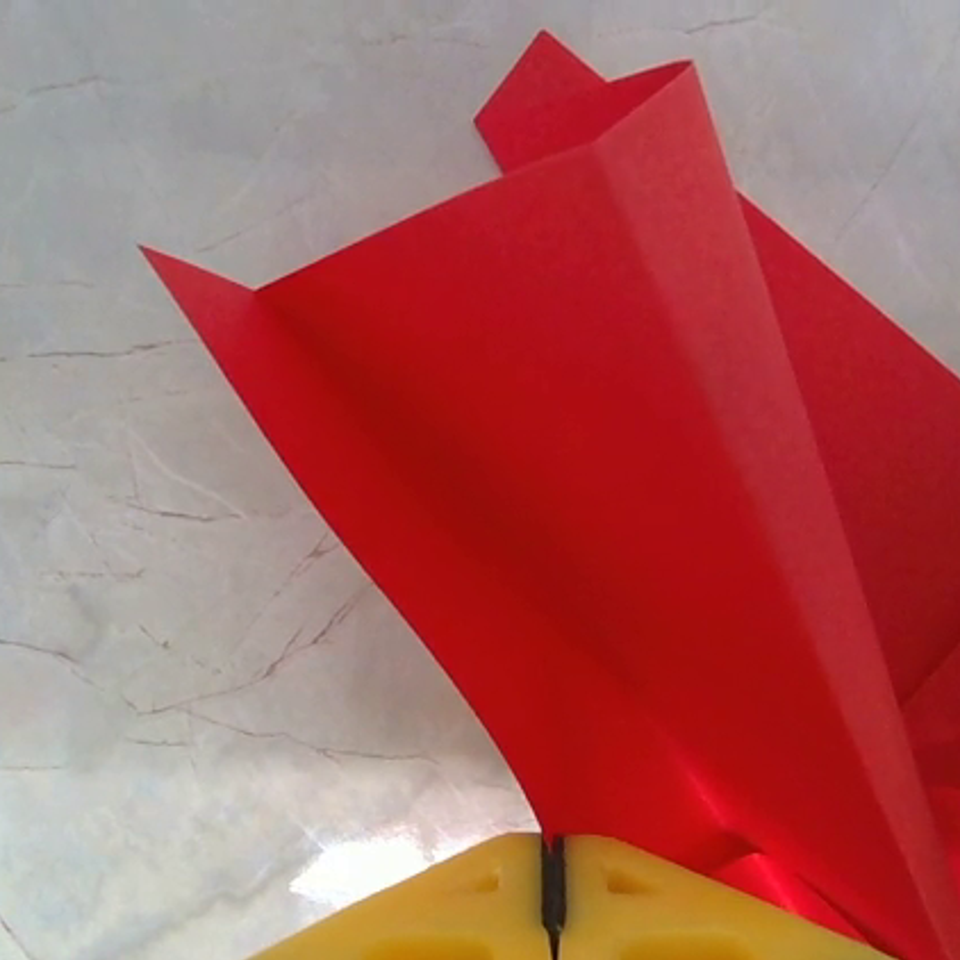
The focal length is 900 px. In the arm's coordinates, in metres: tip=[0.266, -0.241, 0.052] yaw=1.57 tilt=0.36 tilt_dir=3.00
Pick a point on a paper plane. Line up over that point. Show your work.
Paper plane: at (606, 524)
Spot straight below the gripper: (543, 789)
Gap right in the image ≈ 0.007 m
Gap up in the image ≈ 0.036 m
Image right, in the arm's axes = (cos(yaw), sin(yaw)) = (cos(1.57), sin(1.57)) = (0.001, 1.000)
Image up, in the arm's axes = (-sin(yaw), cos(yaw)) = (-1.000, 0.001)
Move = gap right × image right + gap up × image up = 0.007 × (0.001, 1.000) + 0.036 × (-1.000, 0.001) = (-0.036, 0.007) m
Target = tip + move = (0.266, -0.241) + (-0.036, 0.007) = (0.230, -0.234) m
Length of the move = √((-0.036)² + 0.007²) = 0.037 m
Already lined up (within 0.02 m)? 0.037 ≥ 0.02, so no
